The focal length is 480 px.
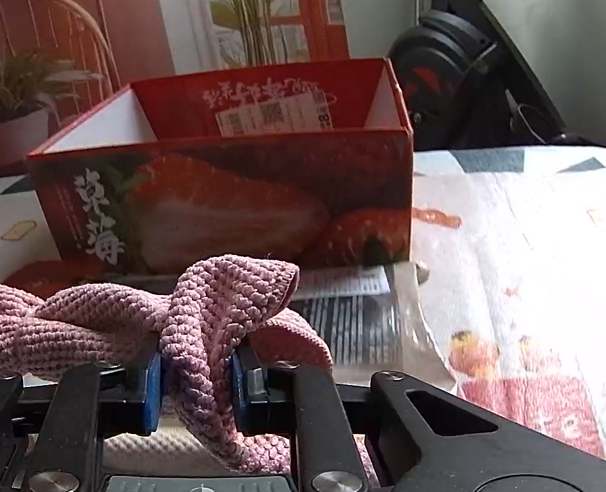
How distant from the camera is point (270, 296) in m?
0.131

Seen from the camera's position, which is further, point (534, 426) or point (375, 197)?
point (375, 197)

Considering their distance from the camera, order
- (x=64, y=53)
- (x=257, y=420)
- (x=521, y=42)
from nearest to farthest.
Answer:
1. (x=257, y=420)
2. (x=64, y=53)
3. (x=521, y=42)

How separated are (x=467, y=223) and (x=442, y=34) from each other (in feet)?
2.591

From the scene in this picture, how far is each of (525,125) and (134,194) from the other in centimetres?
64.3

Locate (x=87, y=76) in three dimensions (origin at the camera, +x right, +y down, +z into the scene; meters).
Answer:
(-0.394, -0.321, 0.797)

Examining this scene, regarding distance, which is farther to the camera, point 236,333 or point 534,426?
point 534,426

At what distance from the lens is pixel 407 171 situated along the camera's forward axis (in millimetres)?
318

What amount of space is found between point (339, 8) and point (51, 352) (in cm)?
99.3

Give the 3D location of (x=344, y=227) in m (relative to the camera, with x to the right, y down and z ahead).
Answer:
(0.030, -0.013, 0.347)

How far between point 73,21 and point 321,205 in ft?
2.266

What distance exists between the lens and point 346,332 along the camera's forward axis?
267 millimetres

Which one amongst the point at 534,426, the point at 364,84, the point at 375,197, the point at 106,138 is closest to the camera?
the point at 534,426

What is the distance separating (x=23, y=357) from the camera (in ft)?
0.442

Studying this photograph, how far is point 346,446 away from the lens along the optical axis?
0.071 m

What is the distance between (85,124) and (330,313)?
319mm

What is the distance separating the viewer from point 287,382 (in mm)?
97

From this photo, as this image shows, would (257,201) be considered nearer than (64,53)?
Yes

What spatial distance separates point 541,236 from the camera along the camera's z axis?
41.1cm

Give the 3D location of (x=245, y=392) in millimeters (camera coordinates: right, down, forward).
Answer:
(-12, 31, 99)

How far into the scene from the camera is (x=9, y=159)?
0.794 metres

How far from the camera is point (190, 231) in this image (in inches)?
14.39

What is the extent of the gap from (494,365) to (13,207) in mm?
607
